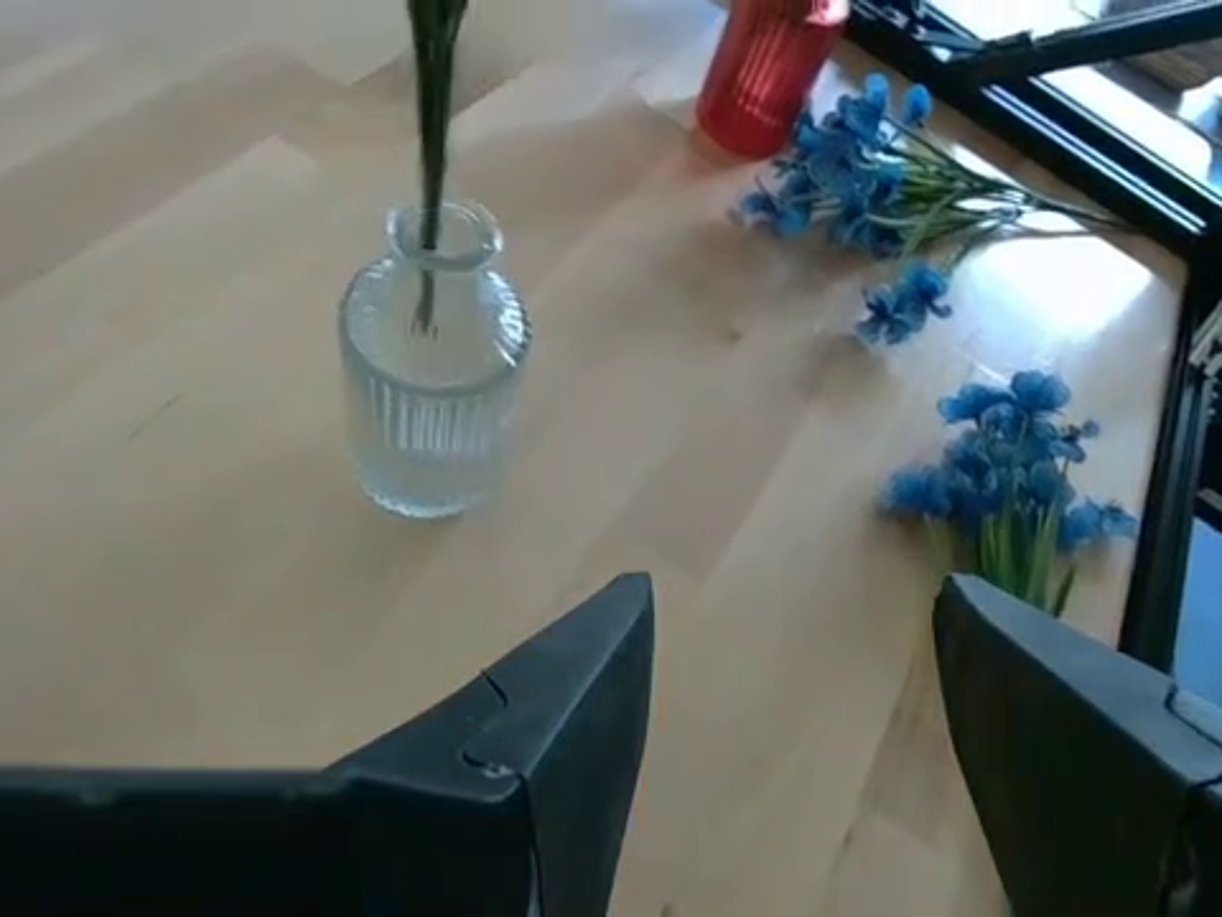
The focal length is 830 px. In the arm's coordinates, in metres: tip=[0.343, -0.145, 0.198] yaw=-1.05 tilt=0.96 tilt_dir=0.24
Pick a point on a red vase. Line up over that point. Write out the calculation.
Red vase: at (762, 75)
Where the gripper would land: (502, 832)
Offset right in the picture ≈ 0.088 m
Offset up in the picture ≈ 0.384 m
Picture right, in the arm's axes = (cos(yaw), sin(yaw)) = (cos(-1.05), sin(-1.05)) = (0.498, -0.867)
Picture up, in the arm's axes = (-sin(yaw), cos(yaw)) = (0.867, 0.498)
Move = offset right × picture right + offset up × picture up = 0.088 × (0.498, -0.867) + 0.384 × (0.867, 0.498) = (0.377, 0.115) m
Target = tip + move = (0.343, -0.145) + (0.377, 0.115) = (0.720, -0.030) m
Distance to move = √(0.377² + 0.115²) = 0.394 m
Lined up to begin with (within 0.02 m)? 0.394 ≥ 0.02, so no
